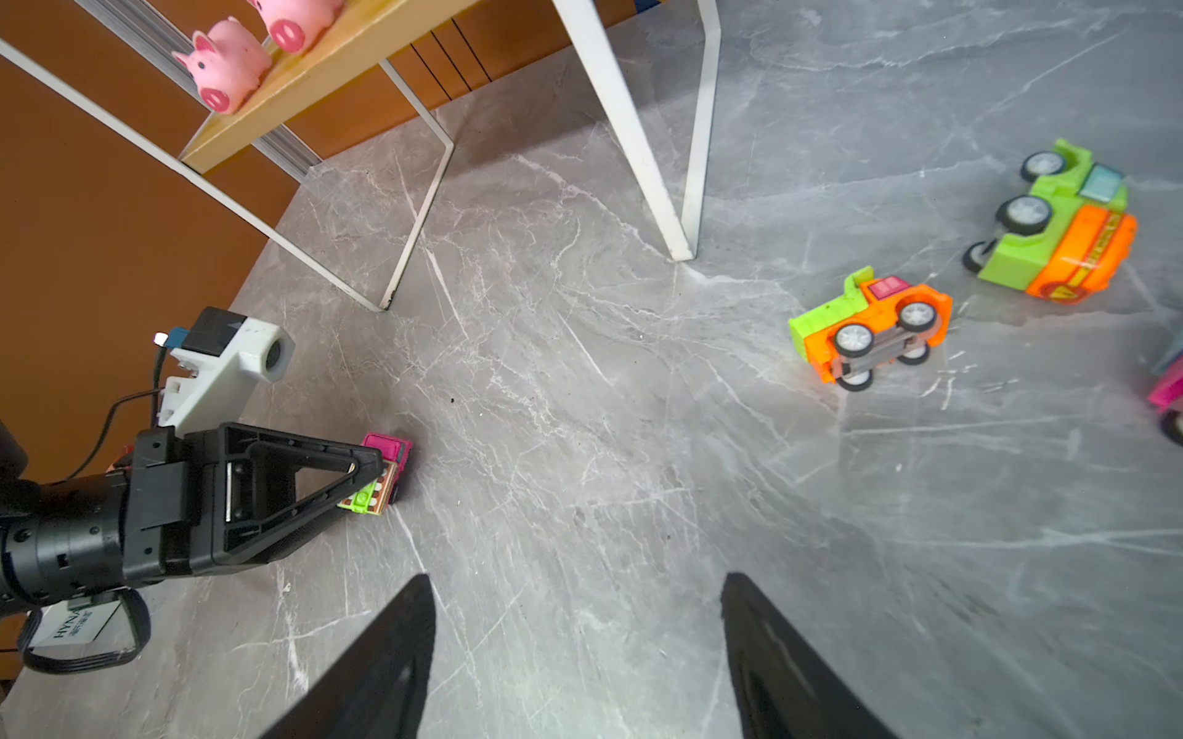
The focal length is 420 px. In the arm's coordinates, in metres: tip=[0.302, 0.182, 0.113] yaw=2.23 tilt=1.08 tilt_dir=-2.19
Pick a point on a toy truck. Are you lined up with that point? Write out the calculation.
Toy truck: pixel (885, 321)
Spot straight below the gripper: (690, 604)
Gap right in the picture ≈ 0.094 m
Gap up in the picture ≈ 0.084 m
Picture right, in the arm's axes = (cos(yaw), sin(yaw)) = (cos(2.23), sin(2.23)) = (-0.612, 0.790)
Picture up, in the arm's axes = (-sin(yaw), cos(yaw)) = (-0.790, -0.612)
Move = gap right × picture right + gap up × picture up = 0.094 × (-0.612, 0.790) + 0.084 × (-0.790, -0.612) = (-0.124, 0.023) m
Goal = tip + move = (0.302, 0.182) + (-0.124, 0.023) = (0.178, 0.205) m
Distance to move = √((-0.124)² + 0.023²) = 0.126 m
Lined up (within 0.02 m)? 0.126 ≥ 0.02, so no
